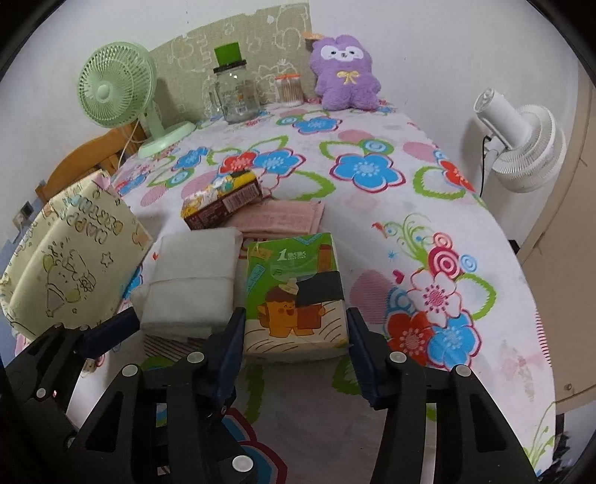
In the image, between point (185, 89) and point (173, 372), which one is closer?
point (173, 372)

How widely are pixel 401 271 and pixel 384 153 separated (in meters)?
0.175

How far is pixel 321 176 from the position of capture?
23.0 centimetres

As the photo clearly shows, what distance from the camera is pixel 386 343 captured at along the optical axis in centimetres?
8.6

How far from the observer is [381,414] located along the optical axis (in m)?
0.092

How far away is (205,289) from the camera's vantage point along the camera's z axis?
0.129 m

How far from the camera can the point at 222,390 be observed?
68 millimetres

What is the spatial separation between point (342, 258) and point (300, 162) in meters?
0.152

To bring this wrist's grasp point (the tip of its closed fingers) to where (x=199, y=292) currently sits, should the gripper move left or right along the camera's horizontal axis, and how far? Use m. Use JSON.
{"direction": "left", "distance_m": 0.059}

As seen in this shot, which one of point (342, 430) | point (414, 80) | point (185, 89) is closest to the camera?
point (342, 430)

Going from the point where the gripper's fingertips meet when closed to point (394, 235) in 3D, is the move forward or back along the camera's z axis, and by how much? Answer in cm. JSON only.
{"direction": "forward", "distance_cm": 3.7}

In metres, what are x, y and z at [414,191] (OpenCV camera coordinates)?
(0.114, -0.061, 0.195)

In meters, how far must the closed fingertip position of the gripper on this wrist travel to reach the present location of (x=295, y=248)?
0.040

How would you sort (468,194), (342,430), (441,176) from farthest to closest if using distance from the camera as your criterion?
1. (441,176)
2. (468,194)
3. (342,430)

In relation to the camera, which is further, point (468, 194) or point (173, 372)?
point (468, 194)

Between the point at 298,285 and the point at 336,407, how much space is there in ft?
0.227

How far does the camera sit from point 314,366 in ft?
0.382

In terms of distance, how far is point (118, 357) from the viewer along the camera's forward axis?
13.0cm

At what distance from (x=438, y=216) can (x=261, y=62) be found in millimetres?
550

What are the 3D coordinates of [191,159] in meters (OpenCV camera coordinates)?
(-0.177, -0.162, 0.336)

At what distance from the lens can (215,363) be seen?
7.3 centimetres

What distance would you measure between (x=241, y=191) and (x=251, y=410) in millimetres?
161

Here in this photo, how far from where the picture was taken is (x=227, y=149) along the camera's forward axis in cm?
32.8

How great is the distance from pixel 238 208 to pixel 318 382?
157 mm

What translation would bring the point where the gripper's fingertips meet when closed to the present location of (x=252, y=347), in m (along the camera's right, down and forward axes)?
(-0.021, 0.006, -0.030)

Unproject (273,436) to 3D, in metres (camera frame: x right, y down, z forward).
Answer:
(-0.012, 0.096, 0.093)

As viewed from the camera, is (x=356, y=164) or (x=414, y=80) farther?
(x=414, y=80)
